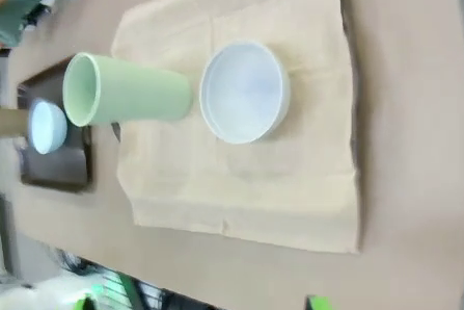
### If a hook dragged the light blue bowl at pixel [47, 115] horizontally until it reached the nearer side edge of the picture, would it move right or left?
Left

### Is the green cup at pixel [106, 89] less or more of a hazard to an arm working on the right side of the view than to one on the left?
Less

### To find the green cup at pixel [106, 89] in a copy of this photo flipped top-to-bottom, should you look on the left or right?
Left

